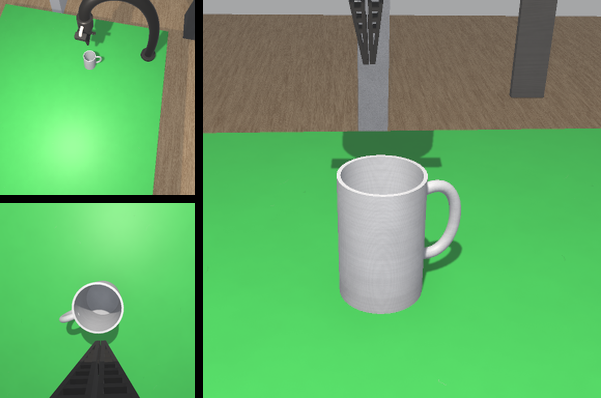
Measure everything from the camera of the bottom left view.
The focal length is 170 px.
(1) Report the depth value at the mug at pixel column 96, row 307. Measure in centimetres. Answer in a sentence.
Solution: The mug at pixel column 96, row 307 appears at a camera distance of 33.0 centimetres.
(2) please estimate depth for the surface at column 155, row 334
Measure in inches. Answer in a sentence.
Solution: The surface at column 155, row 334 has a depth from the camera of 13.0 inches.
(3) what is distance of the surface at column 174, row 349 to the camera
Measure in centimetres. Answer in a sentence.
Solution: In camera coordinates, the surface at column 174, row 349 has a depth of 33.0 centimetres.
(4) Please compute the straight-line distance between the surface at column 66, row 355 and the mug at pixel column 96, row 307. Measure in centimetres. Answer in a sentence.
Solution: Measured in 3D, the distance from the surface at column 66, row 355 to the mug at pixel column 96, row 307 is 12.2 centimetres.
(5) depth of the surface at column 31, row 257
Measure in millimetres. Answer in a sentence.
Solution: In camera coordinates, the surface at column 31, row 257 has a depth of 333 millimetres.
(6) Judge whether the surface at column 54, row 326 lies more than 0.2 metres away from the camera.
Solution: Yes
